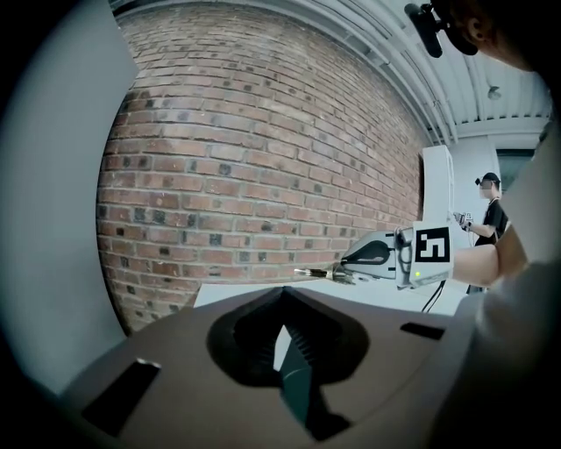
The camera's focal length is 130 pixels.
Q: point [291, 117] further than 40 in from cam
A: no
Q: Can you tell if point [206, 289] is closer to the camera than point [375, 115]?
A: yes
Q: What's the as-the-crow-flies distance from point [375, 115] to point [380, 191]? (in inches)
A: 21.6 in
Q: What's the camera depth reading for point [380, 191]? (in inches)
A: 27.7 in
